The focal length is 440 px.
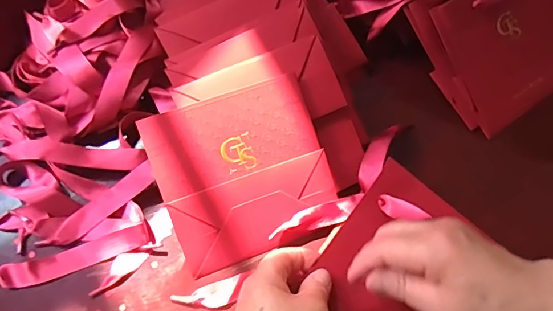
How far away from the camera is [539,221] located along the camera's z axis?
2.191 ft

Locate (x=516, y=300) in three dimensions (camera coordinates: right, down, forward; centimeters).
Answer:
(14.2, 8.6, 26.2)

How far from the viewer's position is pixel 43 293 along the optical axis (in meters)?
0.363

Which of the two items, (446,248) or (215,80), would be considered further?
(215,80)

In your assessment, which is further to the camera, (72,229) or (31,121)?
(31,121)

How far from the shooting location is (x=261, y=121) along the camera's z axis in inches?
14.77

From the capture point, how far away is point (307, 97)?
0.388 metres

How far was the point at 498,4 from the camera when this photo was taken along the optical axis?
428mm

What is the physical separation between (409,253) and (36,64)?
39.4cm

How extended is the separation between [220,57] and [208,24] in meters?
0.041

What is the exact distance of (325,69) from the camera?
0.393 metres

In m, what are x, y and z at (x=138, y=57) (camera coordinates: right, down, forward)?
(-0.131, -0.093, 0.421)

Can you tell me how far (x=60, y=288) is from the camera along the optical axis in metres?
0.365

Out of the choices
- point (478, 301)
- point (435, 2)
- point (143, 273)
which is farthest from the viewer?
point (435, 2)

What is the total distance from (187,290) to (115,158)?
0.441 feet

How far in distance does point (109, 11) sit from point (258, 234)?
0.870 feet

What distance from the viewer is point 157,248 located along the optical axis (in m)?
0.379

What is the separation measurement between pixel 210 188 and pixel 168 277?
8.4 centimetres

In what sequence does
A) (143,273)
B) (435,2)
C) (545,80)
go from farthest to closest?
1. (545,80)
2. (435,2)
3. (143,273)

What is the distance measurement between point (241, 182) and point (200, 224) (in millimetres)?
47

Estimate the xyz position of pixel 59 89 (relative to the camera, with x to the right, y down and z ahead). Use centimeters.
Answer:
(-20.6, -6.3, 42.0)

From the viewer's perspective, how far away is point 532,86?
1.497 feet

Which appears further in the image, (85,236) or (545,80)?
(545,80)
